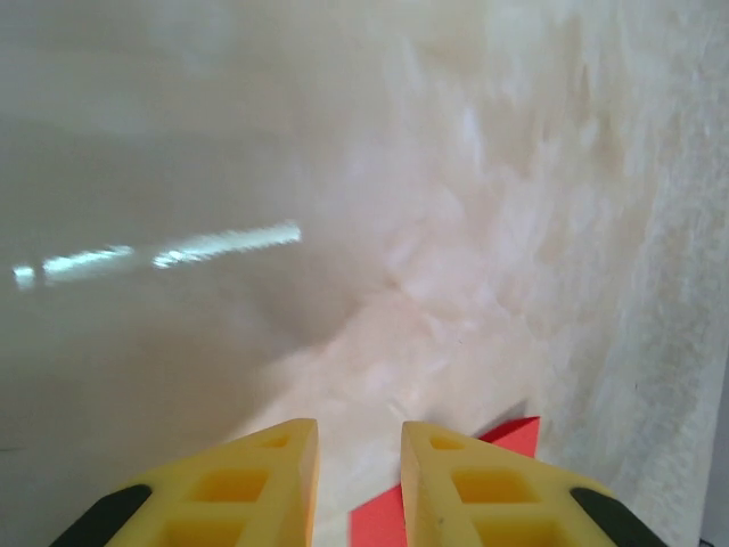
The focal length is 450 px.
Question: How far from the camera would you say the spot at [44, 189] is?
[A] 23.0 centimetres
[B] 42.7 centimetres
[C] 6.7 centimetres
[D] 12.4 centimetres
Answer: [C] 6.7 centimetres

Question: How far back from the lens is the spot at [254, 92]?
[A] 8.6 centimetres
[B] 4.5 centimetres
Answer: [A] 8.6 centimetres

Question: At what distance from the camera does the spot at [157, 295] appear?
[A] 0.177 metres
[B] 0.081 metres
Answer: [B] 0.081 metres

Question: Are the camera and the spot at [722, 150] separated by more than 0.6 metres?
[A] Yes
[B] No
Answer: [B] No

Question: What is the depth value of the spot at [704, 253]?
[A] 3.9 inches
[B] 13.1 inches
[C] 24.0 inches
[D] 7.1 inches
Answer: [B] 13.1 inches

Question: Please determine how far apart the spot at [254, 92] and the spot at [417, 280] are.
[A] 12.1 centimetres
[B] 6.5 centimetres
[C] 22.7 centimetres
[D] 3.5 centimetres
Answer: [B] 6.5 centimetres

